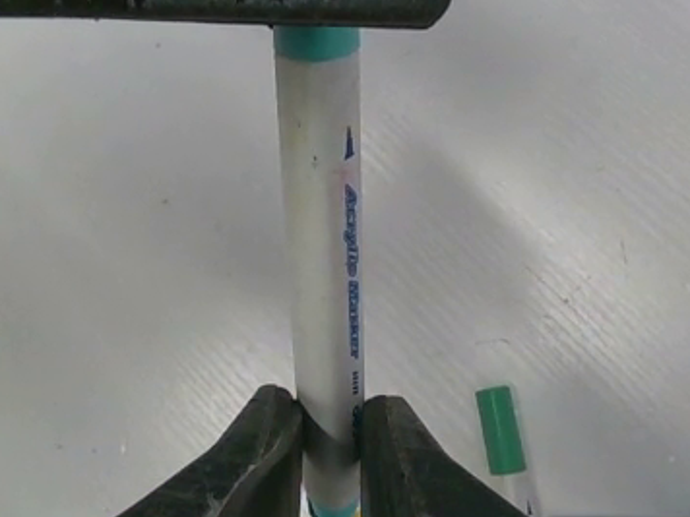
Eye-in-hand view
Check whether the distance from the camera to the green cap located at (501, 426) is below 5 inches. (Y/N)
N
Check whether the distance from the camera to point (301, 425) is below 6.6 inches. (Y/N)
Y
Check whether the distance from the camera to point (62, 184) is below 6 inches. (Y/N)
N
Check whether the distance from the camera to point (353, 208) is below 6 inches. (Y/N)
Y
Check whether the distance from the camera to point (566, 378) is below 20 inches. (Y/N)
Y
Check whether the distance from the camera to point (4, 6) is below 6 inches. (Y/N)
Y
